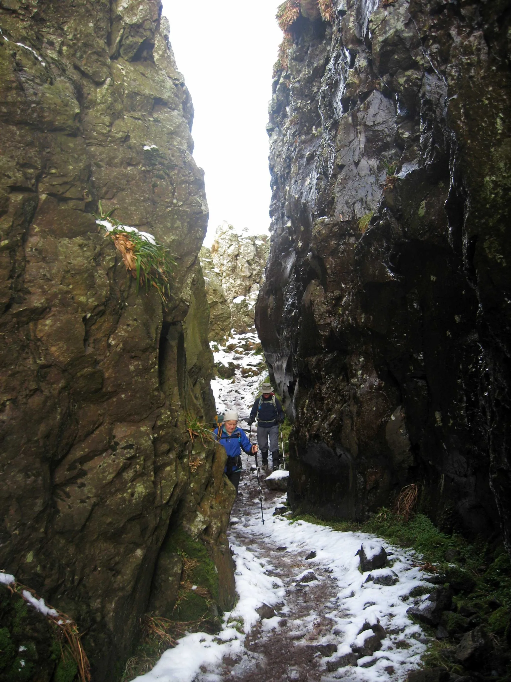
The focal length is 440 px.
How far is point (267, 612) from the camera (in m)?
6.355
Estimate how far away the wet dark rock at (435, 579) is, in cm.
631.2
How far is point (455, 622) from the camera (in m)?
5.121
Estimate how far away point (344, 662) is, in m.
5.078
